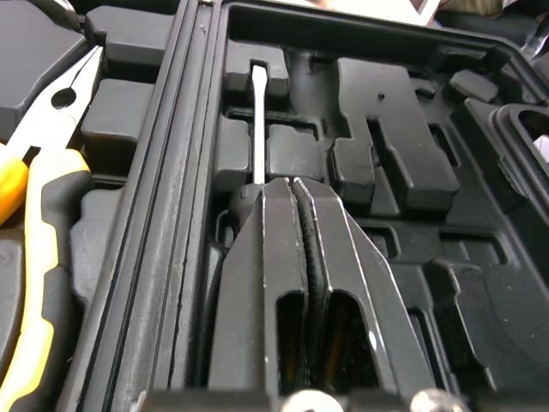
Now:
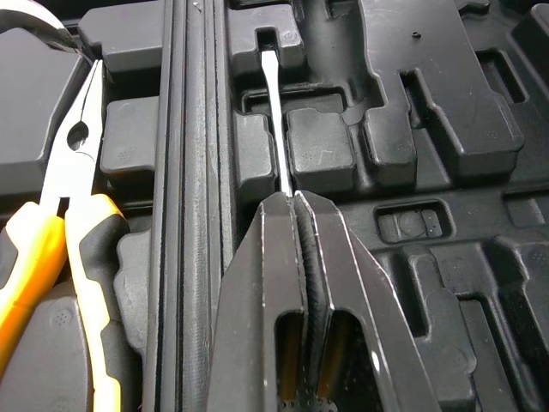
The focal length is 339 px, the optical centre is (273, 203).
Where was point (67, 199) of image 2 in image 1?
[37, 149]
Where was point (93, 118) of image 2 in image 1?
[83, 89]
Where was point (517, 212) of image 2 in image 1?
[449, 250]
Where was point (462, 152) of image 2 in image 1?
[411, 186]
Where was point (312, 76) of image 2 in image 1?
[291, 110]
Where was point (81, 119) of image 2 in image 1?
[70, 86]
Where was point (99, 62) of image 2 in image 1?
[100, 48]
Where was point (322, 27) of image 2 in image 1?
[303, 77]
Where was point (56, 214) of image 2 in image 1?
[21, 159]
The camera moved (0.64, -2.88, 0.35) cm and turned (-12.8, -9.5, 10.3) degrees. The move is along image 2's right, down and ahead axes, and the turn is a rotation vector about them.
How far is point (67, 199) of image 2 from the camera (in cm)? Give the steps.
Same point in image 1: (37, 149)
Lens distortion: small
Corrected for the turn = (37, 149) rotated by (12.8, 9.5, -10.3) degrees = (92, 114)
Shift in y = 114 - 199 = -85 px
Pixels from centre = 114 - 203 = -89 px
Depth = (focal length × move down - pixels from centre × move ahead) / shift = (339 × (-2.88) - (-89) × 0.35) / (-85) = (-976.32 - (-31.15)) / (-85) = -945.17 / (-85) = 11.1 cm
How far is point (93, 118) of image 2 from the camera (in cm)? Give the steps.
Same point in image 1: (83, 89)
Lens distortion: small
Corrected for the turn = (83, 89) rotated by (12.8, 9.5, -10.3) degrees = (114, 44)
Shift in y = 44 - 118 = -74 px
Pixels from centre = 44 - 203 = -159 px
Depth = (focal length × move down - pixels from centre × move ahead) / shift = (339 × (-2.88) - (-159) × 0.35) / (-74) = (-976.32 - (-55.65)) / (-74) = -920.67 / (-74) = 12.4 cm
